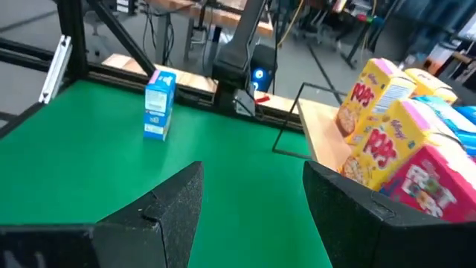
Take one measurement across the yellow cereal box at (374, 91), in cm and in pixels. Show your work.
Physical size ≈ 12.9 cm
Endpoints: (338, 128), (398, 68)
Apparent size = sqrt((398 - 338)^2 + (128 - 68)^2) = 85 px
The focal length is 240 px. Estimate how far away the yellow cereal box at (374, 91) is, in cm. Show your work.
Depth = focal length * physical size / apparent size = 240 * 12.9 / 85 = 36.4 cm
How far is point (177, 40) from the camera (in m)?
2.346
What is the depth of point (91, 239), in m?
0.034
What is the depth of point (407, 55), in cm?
439.3
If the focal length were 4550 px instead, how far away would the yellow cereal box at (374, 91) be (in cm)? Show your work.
Depth = focal length * physical size / apparent size = 4550 * 12.9 / 85 = 690.5 cm
